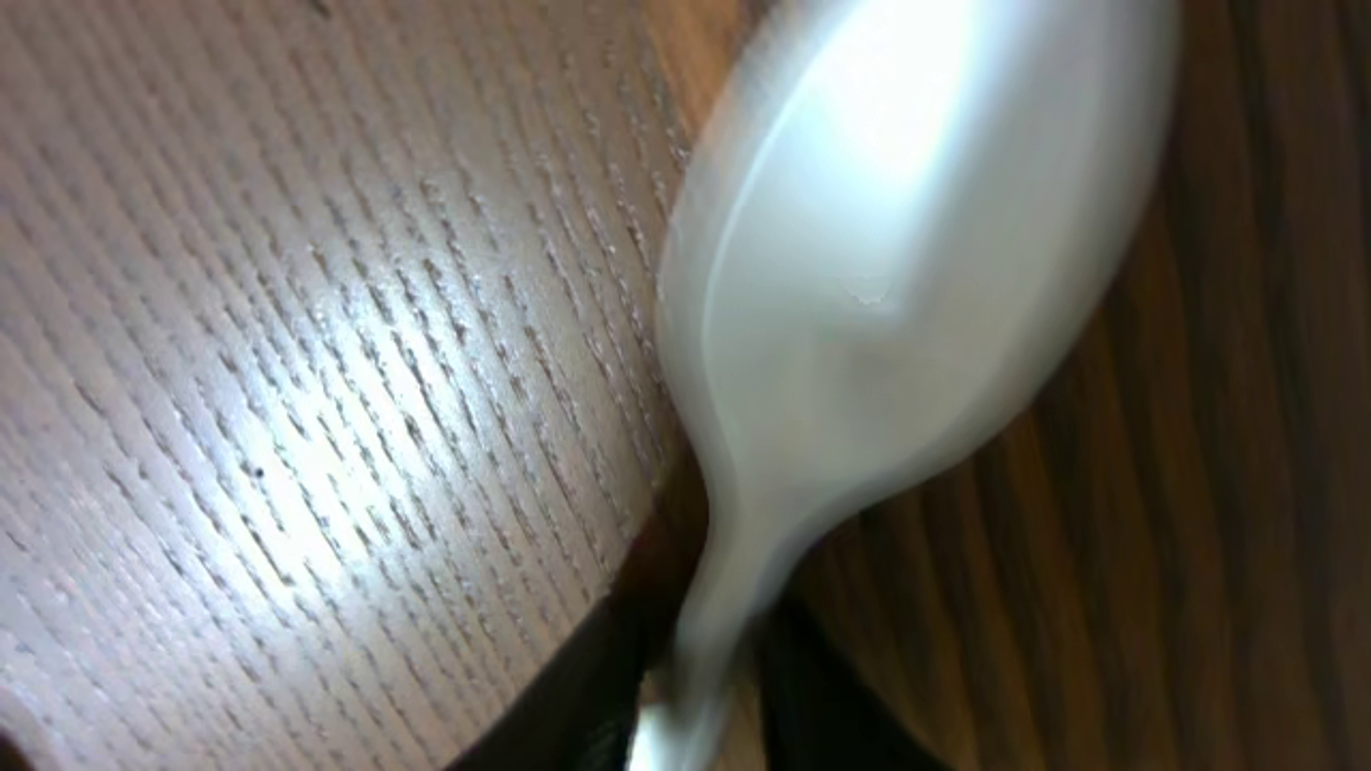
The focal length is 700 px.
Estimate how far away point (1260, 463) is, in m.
0.090
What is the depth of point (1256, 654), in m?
0.100
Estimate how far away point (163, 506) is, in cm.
9.2
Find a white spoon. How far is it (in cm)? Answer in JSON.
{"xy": [911, 200], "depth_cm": 7.4}
